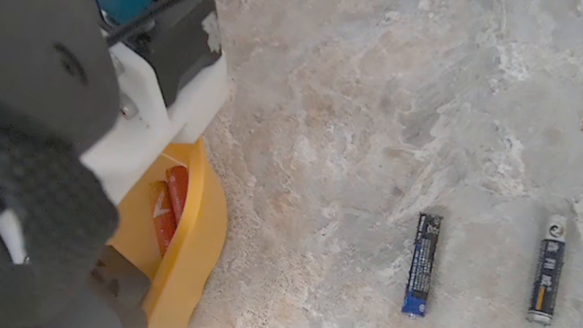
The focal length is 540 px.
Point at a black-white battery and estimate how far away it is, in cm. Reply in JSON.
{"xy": [553, 246], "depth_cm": 22.6}
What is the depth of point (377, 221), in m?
0.25
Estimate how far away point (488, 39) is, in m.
0.26
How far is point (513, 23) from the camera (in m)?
0.26
